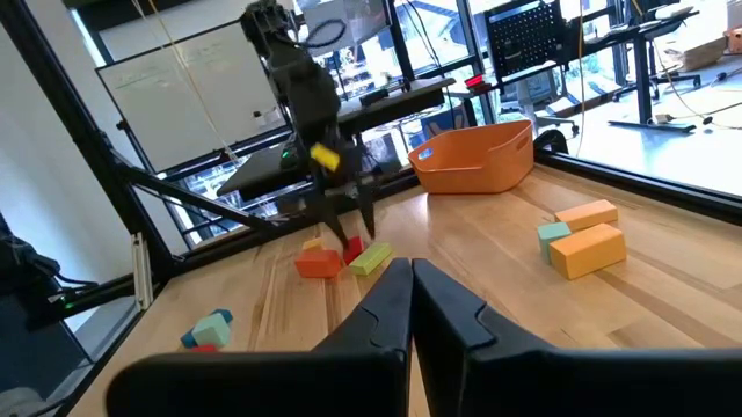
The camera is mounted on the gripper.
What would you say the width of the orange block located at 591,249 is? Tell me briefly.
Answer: 3.8 cm
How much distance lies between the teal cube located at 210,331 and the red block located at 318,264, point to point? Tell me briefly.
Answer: That's roughly 15.6 cm.
